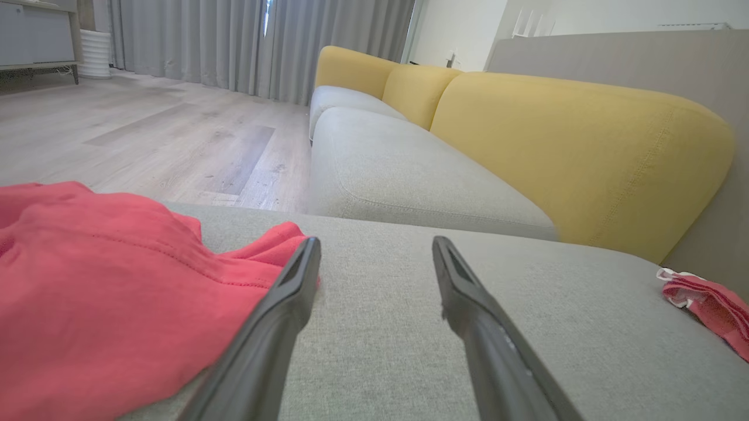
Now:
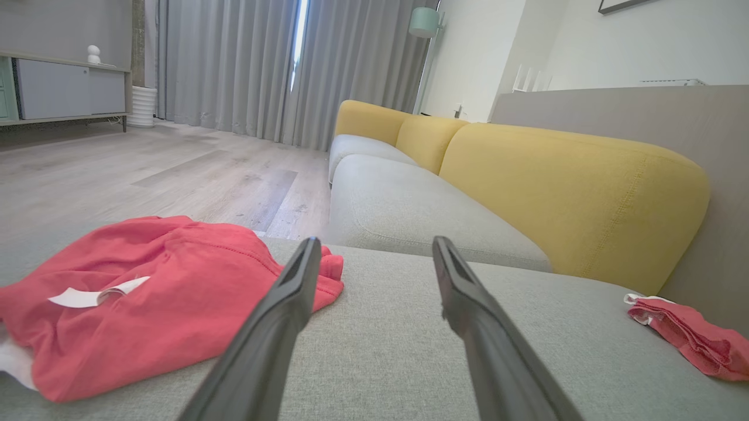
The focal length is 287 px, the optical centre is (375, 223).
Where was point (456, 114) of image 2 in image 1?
[449, 63]
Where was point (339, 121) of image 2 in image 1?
[319, 70]
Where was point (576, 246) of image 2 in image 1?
[584, 210]
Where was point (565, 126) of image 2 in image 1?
[571, 75]
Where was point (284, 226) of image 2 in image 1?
[259, 189]
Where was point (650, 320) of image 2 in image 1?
[690, 302]
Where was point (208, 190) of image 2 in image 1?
[173, 148]
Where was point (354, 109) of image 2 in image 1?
[336, 57]
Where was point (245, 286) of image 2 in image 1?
[144, 304]
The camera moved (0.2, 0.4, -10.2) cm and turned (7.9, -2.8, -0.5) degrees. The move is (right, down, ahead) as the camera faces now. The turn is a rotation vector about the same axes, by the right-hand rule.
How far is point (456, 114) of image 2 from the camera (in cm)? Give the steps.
Match in image 1: (449, 63)
Lens distortion: small
Corrected for the turn = (449, 63) rotated by (-7.9, 2.8, 0.5) degrees = (460, 110)
Shift in x = 460 − 456 = 4 px, too small to triangulate
Estimated depth ≈ 232.8 cm
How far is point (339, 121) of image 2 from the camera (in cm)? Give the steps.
Match in image 1: (319, 70)
Lens distortion: small
Corrected for the turn = (319, 70) rotated by (-7.9, 2.8, 0.5) degrees = (337, 118)
Shift in y = 118 − 121 = -3 px, too small to triangulate
Estimated depth ≈ 278.6 cm
